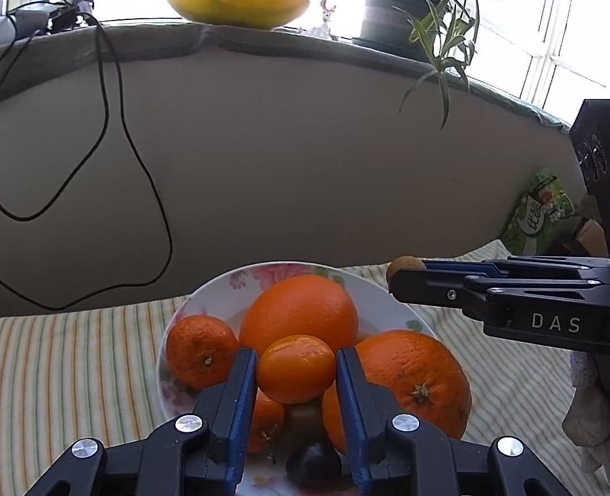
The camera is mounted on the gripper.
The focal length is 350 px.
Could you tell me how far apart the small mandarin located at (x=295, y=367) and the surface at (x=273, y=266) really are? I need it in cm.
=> 15.1 cm
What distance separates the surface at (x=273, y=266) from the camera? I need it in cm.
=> 25.4 cm
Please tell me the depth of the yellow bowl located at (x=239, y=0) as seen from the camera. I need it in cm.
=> 30.0 cm
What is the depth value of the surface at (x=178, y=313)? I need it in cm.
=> 19.9 cm
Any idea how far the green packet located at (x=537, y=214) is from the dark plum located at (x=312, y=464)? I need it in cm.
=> 78.0 cm
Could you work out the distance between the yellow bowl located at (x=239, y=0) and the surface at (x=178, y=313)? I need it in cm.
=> 31.9 cm
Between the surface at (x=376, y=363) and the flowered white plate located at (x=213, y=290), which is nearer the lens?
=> the surface at (x=376, y=363)
